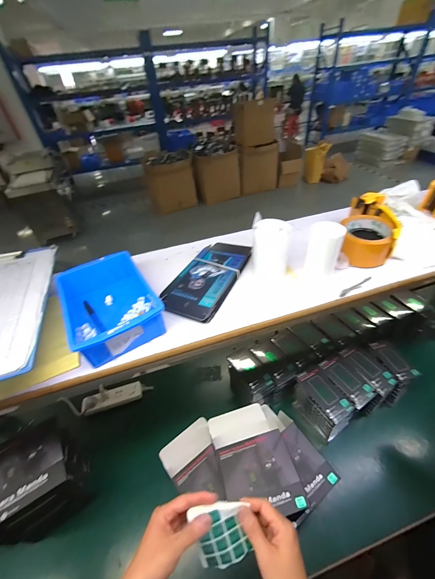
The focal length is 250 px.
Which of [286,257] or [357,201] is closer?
[286,257]

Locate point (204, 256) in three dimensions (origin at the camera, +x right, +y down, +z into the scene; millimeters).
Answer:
(-29, -72, 542)

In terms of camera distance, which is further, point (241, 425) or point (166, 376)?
point (166, 376)

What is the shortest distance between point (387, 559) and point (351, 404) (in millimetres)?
833

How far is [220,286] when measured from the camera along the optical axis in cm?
46.2

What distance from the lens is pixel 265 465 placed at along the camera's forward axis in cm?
55.4

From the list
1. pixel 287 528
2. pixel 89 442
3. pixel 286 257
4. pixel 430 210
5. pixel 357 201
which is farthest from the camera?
pixel 89 442

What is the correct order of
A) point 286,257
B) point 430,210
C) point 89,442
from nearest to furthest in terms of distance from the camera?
point 286,257 → point 430,210 → point 89,442

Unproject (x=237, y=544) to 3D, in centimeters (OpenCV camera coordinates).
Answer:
(2.9, 36.6, 35.4)

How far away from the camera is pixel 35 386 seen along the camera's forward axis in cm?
35.4

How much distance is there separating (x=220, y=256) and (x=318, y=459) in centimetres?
55.2

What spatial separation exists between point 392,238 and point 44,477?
0.828m

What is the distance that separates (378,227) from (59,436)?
0.840 meters

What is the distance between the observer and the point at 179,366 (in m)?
0.865

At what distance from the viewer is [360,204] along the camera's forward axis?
54.3cm

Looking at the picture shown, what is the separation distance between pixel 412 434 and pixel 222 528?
0.983 meters

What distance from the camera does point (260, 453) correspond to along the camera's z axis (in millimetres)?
568

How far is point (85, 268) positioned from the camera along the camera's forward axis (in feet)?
1.515

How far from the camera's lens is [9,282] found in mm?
418

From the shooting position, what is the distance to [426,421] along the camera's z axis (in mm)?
967

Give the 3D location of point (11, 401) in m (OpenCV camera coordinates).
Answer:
(-0.296, 0.162, 0.356)

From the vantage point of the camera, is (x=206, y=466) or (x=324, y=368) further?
(x=324, y=368)

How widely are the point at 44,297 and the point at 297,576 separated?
51.7cm
